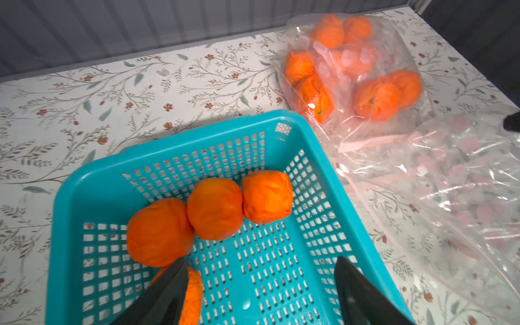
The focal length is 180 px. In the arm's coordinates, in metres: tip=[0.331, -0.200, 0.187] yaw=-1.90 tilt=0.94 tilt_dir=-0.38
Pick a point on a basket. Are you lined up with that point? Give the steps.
Basket: at (84, 180)
Going straight down, the gripper lands at: (250, 262)
Error right in the picture ≈ -0.162 m
Error up in the picture ≈ 0.065 m
Picture right, in the arm's axes = (cos(yaw), sin(yaw)) = (cos(-1.90), sin(-1.90)) = (-0.323, -0.946)
Picture up, in the arm's axes = (-sin(yaw), cos(yaw)) = (0.946, -0.323)
Move = error right · picture right + error up · picture up = -0.162 · (-0.323, -0.946) + 0.065 · (0.946, -0.323) = (0.114, 0.132) m
Goal = tip + move = (0.331, -0.200) + (0.114, 0.132) = (0.445, -0.068) m
Length of the move = √(0.114² + 0.132²) = 0.174 m
Lined up (within 0.02 m)? 0.174 ≥ 0.02, so no
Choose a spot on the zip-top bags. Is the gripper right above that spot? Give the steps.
Zip-top bags: at (351, 70)
Going straight down, the gripper lands at: (250, 262)
Error right in the picture ≈ 0.178 m
Error up in the picture ≈ 0.295 m
Picture right, in the arm's axes = (cos(yaw), sin(yaw)) = (cos(-1.90), sin(-1.90)) = (-0.323, -0.946)
Picture up, in the arm's axes = (-sin(yaw), cos(yaw)) = (0.946, -0.323)
Move = error right · picture right + error up · picture up = 0.178 · (-0.323, -0.946) + 0.295 · (0.946, -0.323) = (0.222, -0.264) m
Goal = tip + move = (0.331, -0.200) + (0.222, -0.264) = (0.553, -0.464) m
Length of the move = √(0.222² + (-0.264)²) = 0.345 m
Lined up (within 0.02 m)? 0.345 ≥ 0.02, so no
